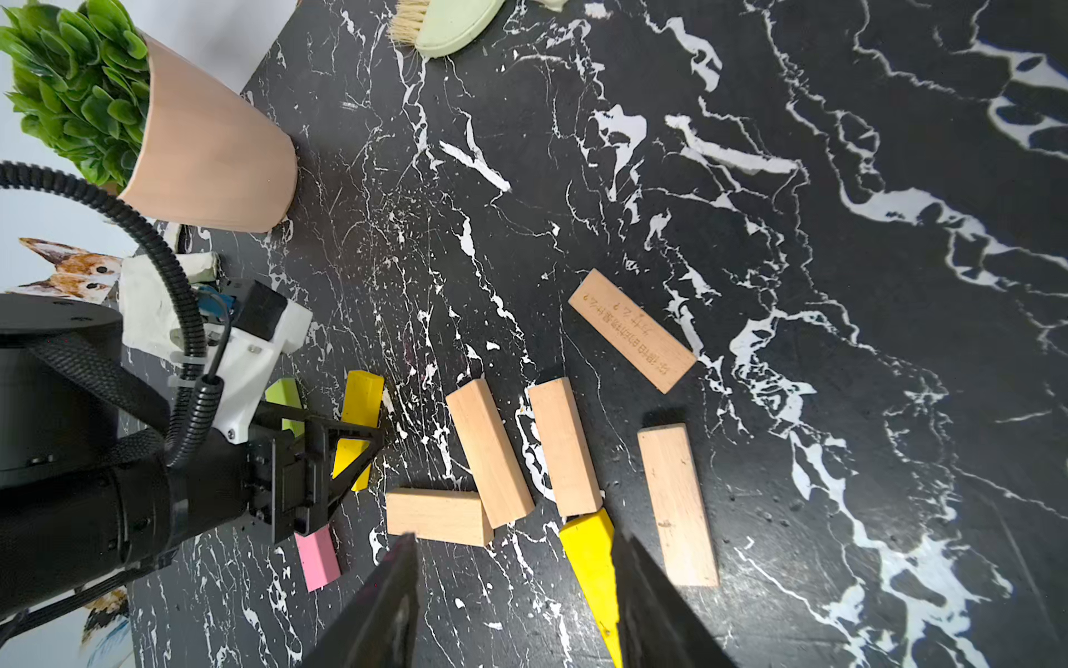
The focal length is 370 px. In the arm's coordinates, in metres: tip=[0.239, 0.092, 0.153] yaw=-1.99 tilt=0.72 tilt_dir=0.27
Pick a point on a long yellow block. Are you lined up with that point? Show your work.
Long yellow block: at (591, 556)
Spot straight below the gripper: (638, 446)
Offset right in the image ≈ -0.025 m
Offset up in the image ≈ -0.058 m
Image right, in the arm's axes = (cos(yaw), sin(yaw)) = (cos(-1.99), sin(-1.99)) = (-0.407, -0.913)
Image up, in the arm's axes = (-sin(yaw), cos(yaw)) = (0.913, -0.407)
Move = offset right × image right + offset up × image up = -0.025 × (-0.407, -0.913) + (-0.058) × (0.913, -0.407) = (-0.043, 0.046) m
Target = tip + move = (0.239, 0.092) + (-0.043, 0.046) = (0.196, 0.138) m
Distance to move = √((-0.043)² + 0.046²) = 0.063 m
Lined up (within 0.02 m)? 0.063 ≥ 0.02, so no
